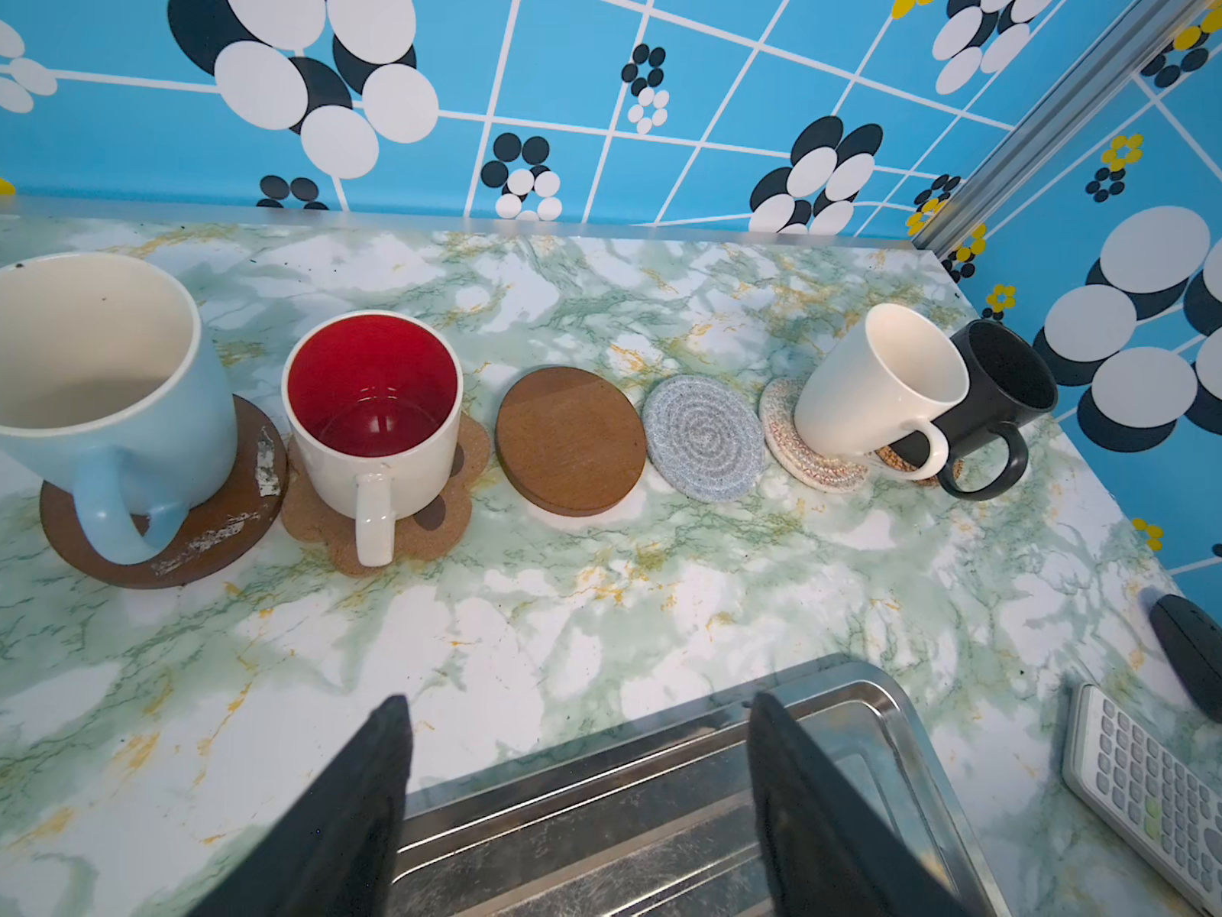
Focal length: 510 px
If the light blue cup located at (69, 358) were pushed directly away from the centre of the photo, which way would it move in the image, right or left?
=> left
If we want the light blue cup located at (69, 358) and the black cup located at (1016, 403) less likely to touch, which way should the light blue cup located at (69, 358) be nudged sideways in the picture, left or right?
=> left
